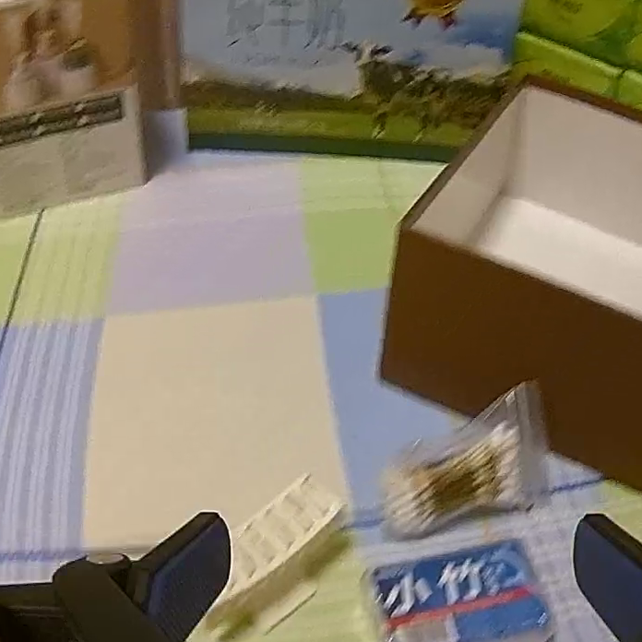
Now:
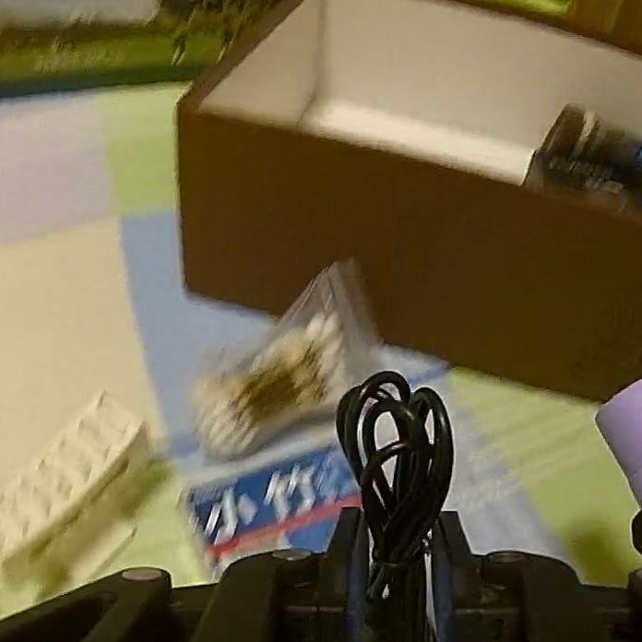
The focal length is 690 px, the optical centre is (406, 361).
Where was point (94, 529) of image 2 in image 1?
[283, 585]
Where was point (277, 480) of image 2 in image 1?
[450, 568]
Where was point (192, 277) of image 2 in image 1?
[387, 368]
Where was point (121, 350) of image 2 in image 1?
[316, 424]
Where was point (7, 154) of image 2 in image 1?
[209, 208]
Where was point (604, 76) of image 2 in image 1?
out of view
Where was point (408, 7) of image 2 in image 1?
[598, 122]
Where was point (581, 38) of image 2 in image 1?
out of view
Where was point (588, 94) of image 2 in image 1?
out of view
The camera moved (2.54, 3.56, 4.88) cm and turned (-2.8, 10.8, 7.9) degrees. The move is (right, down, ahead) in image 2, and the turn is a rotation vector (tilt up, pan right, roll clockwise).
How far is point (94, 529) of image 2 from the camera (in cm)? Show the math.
In image 1: (283, 585)
Lens distortion: too large to triangulate
Depth ≈ 26.2 cm
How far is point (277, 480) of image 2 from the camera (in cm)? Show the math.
In image 1: (450, 568)
Lens distortion: too large to triangulate
Depth ≈ 27.4 cm
